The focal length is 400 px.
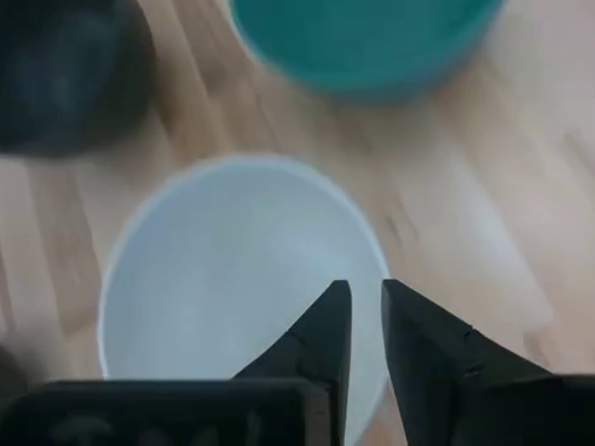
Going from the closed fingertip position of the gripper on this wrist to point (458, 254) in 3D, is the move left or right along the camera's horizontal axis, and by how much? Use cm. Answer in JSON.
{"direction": "right", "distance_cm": 7.2}

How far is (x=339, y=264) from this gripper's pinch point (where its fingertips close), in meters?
0.135

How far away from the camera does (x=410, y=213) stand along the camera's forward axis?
0.764ft

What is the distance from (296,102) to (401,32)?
80 mm

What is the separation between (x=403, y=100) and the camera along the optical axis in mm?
246

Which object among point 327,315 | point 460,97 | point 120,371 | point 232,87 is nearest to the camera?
point 327,315

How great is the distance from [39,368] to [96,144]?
177mm

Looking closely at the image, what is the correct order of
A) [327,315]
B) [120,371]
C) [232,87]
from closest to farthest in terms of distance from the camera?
[327,315] < [120,371] < [232,87]

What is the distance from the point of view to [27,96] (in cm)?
31.8

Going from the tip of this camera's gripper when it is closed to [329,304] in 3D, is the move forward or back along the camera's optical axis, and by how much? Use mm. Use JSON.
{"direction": "back", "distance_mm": 22}

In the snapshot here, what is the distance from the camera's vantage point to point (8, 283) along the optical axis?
340 millimetres

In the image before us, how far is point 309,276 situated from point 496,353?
18.7 centimetres

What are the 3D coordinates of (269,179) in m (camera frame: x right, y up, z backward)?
(-0.013, 0.022, -0.202)

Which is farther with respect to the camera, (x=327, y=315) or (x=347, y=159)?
(x=347, y=159)

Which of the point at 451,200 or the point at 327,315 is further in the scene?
the point at 451,200

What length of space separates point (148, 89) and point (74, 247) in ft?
0.448

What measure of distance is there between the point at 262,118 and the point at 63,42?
178 mm

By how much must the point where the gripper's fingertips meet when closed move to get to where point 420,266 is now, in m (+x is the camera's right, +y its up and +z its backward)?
(0.052, -0.006, -0.118)

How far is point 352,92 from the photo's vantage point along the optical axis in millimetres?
203

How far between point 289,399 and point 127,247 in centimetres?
19.6

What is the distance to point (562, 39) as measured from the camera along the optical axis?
218 millimetres

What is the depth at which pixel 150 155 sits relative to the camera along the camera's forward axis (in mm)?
311

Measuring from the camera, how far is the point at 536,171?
21.2 cm

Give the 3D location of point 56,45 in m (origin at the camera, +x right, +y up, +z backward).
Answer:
(-0.187, 0.139, -0.325)

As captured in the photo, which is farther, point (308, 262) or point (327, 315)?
point (308, 262)

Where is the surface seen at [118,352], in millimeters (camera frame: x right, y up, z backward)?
(-90, -65, -208)

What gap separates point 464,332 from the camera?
7.2 centimetres
